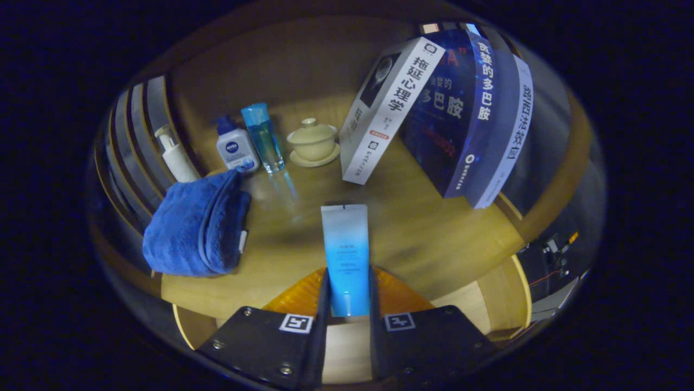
From where this photo was taken, how far away is the blue-capped pump bottle seen at (x=234, y=145)? Use cm.
Answer: 23.6
ok so the light blue tube seen at (x=346, y=247) and the lidded cream cup seen at (x=313, y=142), which one is further away from the camera in this shot
Answer: lidded cream cup
Tell me the distance from the viewpoint to the wooden countertop seen at (x=423, y=228). Use cm.
Answer: 19.0
Checking: how far is the lidded cream cup seen at (x=313, y=142) from the wooden countertop seen at (x=423, y=228)? Use cm.
Answer: 19.6
Camera-to-pixel (x=379, y=200) range? Use cm.
Answer: 22.5
Out of pixel (x=487, y=215) and pixel (x=246, y=142), which one is the farther away?
Answer: pixel (x=246, y=142)
is pixel (x=288, y=130) closer than 70cm to the camera
Yes or no?
Answer: Yes
